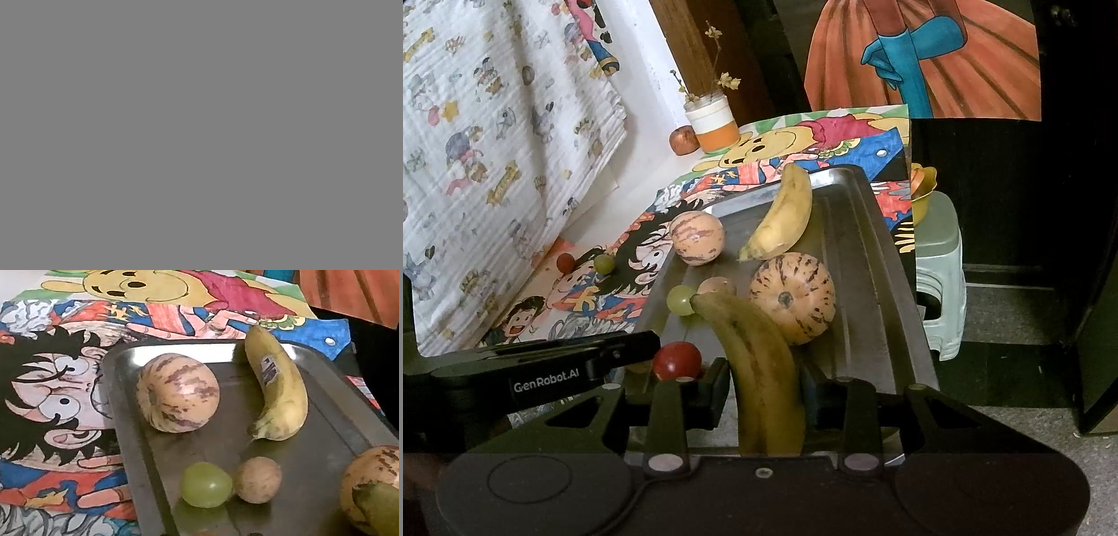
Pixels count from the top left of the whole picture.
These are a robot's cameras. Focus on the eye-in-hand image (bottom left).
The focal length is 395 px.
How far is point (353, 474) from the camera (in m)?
0.209
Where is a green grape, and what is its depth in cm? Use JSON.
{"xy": [206, 484], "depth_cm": 20.7}
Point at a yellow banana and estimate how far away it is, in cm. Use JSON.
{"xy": [278, 390], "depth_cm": 27.0}
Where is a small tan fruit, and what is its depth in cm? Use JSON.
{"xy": [257, 479], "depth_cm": 21.0}
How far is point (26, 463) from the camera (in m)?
0.214
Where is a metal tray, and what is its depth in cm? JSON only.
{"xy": [319, 523], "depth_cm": 22.3}
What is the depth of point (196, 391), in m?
0.234
